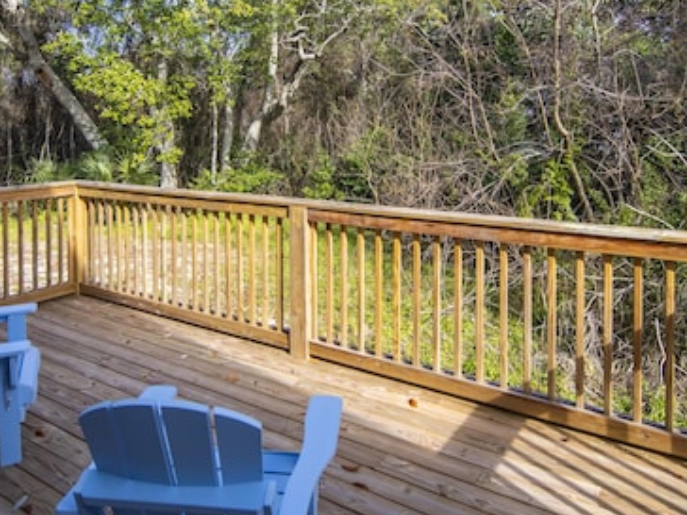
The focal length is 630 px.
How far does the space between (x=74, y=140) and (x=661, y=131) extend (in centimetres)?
1100

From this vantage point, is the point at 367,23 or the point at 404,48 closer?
the point at 404,48

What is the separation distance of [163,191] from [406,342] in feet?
8.54

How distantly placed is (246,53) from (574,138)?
6.82m

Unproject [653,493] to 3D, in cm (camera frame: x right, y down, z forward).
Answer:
(116, 87, 245)

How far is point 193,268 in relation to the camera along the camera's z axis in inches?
181

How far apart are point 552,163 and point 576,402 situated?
365 cm

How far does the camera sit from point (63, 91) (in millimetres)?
11436

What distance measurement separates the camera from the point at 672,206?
592 centimetres

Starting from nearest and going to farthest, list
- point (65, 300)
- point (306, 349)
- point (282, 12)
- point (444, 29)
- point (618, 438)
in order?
point (618, 438)
point (306, 349)
point (65, 300)
point (444, 29)
point (282, 12)

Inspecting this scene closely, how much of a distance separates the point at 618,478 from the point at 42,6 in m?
11.1

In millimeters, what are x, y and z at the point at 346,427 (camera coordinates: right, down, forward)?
(9, 777, 2968)

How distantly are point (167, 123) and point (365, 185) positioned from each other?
428cm

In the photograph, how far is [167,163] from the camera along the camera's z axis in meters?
11.0

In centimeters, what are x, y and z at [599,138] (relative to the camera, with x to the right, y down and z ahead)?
(252, -118, 619)

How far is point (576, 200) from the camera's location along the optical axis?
6472 mm

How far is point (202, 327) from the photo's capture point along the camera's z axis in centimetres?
444

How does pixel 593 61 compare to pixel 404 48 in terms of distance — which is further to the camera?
pixel 404 48

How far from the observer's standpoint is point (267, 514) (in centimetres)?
138

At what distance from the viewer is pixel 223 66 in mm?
10459

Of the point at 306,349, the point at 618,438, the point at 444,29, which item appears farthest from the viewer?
the point at 444,29

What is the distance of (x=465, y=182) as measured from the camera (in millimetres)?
6566

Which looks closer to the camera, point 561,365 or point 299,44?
point 561,365
